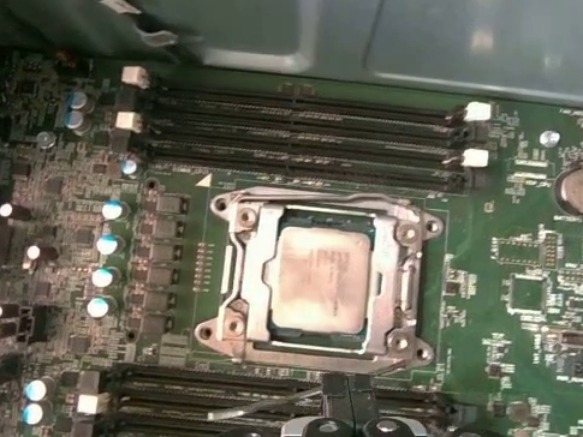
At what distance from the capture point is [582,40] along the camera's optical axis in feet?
0.530

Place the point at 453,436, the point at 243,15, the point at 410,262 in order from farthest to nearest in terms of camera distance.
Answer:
1. the point at 410,262
2. the point at 243,15
3. the point at 453,436

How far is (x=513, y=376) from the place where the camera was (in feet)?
0.666

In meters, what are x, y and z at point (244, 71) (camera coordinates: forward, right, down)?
(0.221, -0.021, -0.068)

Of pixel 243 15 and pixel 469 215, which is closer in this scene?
pixel 243 15

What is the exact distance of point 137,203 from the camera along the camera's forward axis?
21.4 cm

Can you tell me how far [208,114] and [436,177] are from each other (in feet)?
0.345

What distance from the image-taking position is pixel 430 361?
203 mm

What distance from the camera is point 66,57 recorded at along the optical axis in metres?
0.207

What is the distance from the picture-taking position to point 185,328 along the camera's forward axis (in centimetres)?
20.8

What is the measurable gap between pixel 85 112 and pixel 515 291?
207mm

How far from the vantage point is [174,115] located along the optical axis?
21.3 cm

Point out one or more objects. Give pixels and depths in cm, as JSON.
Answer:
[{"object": "thin square cpu", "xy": [321, 277], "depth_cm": 20.1}, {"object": "green circuit board", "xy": [525, 292], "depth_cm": 20.6}]

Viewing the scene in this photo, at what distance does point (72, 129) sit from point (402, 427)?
0.180 metres

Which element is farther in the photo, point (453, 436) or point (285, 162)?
point (285, 162)

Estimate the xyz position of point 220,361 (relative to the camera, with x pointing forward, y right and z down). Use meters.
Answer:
(0.206, -0.030, 0.061)

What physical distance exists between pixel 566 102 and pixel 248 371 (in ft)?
0.616

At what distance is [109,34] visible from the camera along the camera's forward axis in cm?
20.2
